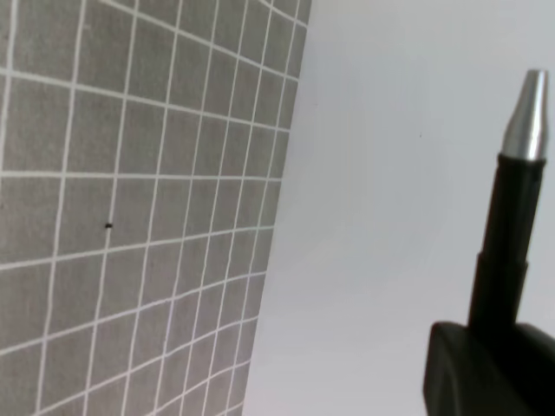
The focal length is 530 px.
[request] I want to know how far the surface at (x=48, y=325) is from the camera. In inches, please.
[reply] 12.5in.
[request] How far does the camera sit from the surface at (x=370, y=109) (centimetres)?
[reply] 41.4cm.
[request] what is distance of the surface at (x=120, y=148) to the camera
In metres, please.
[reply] 0.333m.
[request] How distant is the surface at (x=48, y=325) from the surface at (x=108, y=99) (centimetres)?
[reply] 14.0cm.
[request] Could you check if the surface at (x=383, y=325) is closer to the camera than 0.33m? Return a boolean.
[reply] False
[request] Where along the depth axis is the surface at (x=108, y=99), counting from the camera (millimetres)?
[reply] 314mm.
